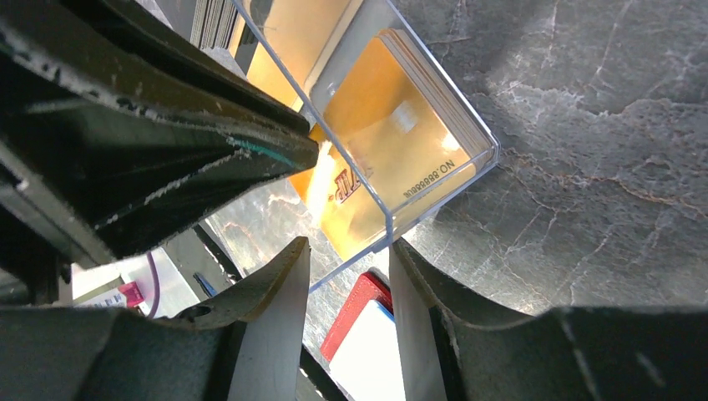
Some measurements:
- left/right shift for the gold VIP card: Right 2 cm.
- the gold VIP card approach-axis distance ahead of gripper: 2 cm.
